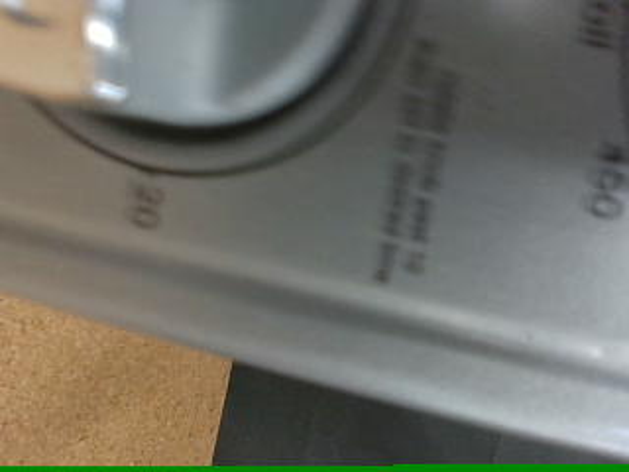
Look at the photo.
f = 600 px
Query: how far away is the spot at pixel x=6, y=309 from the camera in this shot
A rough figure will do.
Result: around 206 mm
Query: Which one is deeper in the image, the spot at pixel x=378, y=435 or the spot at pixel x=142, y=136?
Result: the spot at pixel x=378, y=435
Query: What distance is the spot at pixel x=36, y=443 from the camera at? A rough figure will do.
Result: around 240 mm
